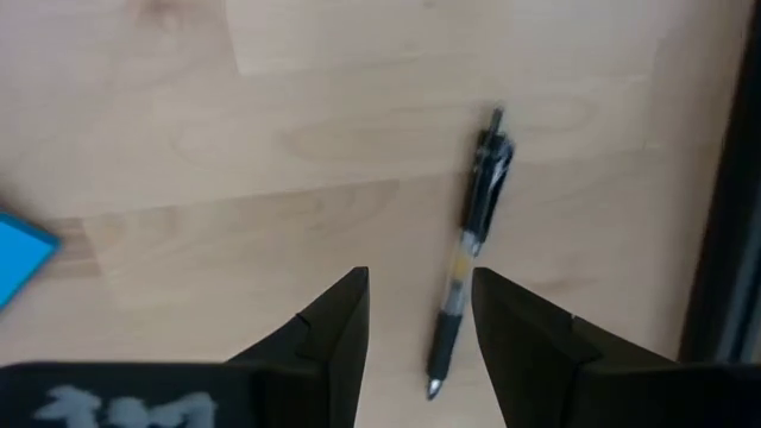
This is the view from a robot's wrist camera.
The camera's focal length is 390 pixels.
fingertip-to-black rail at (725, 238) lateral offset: 147 mm right
